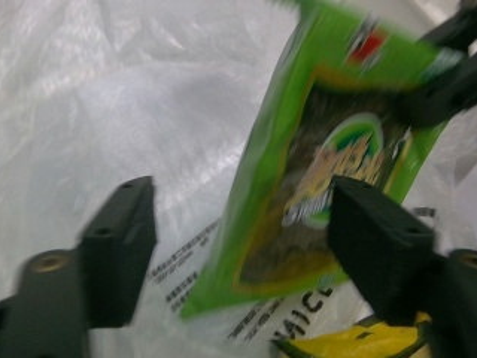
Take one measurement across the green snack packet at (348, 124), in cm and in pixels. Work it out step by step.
Actual size ≈ 12.2 cm
Edges: (282, 295), (386, 28)
Size in pixels = √((386 − 282)² + (295 − 28)²) = 287 px
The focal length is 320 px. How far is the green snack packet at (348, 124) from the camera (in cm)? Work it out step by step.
Depth = focal length × actual size ÷ size in pixels = 320 × 12.2 ÷ 287 = 13.6 cm
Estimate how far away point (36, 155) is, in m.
0.179
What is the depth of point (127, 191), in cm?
8.7
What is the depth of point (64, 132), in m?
0.192
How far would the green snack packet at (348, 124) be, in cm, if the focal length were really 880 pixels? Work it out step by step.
Depth = focal length × actual size ÷ size in pixels = 880 × 12.2 ÷ 287 = 37.4 cm
